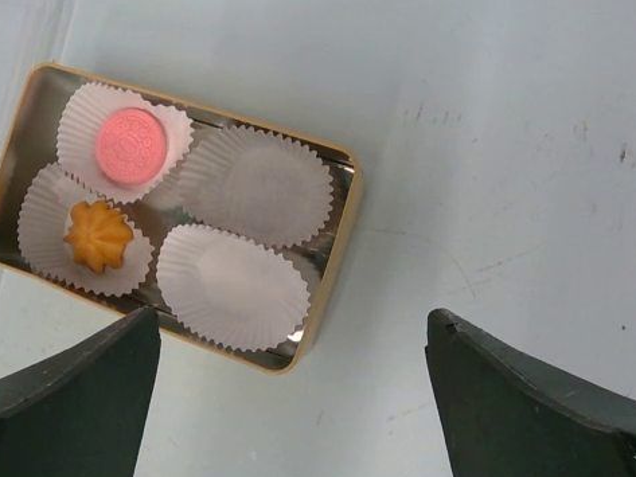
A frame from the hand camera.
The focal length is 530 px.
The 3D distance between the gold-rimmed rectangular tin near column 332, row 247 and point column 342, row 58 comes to 11.3 cm.
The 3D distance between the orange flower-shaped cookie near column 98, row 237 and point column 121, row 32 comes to 13.1 cm.
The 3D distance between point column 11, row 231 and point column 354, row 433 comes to 22.7 cm.
